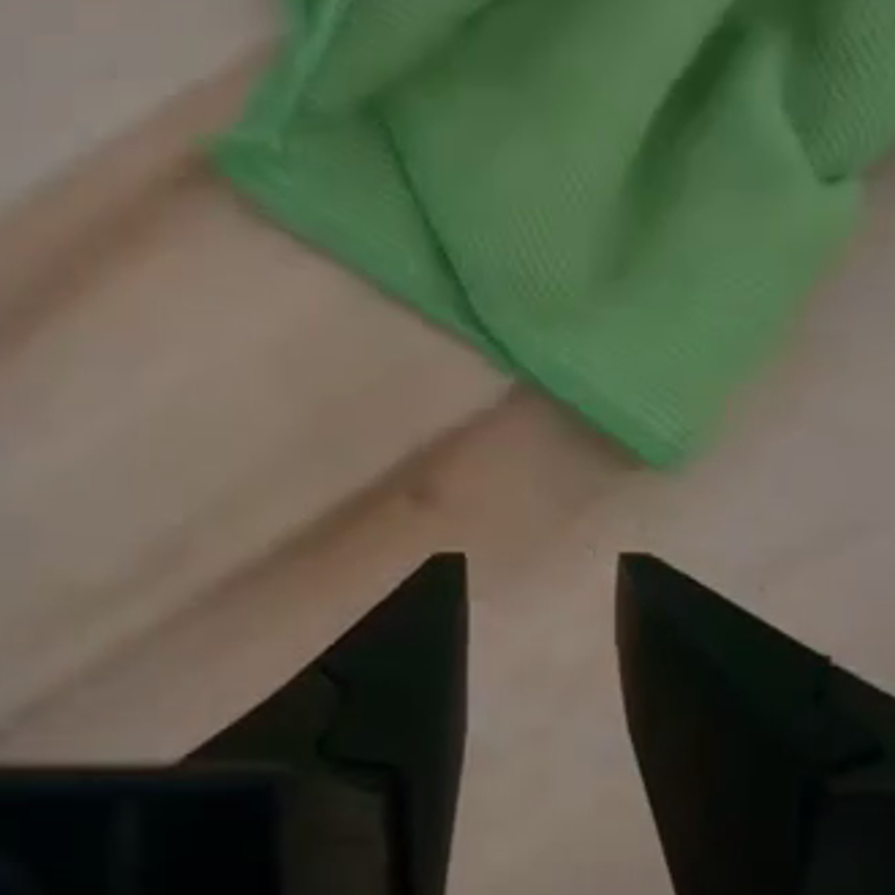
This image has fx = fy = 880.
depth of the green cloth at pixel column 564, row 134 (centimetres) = 19.9
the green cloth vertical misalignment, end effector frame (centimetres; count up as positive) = 5.4
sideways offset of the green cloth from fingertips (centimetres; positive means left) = -1.0
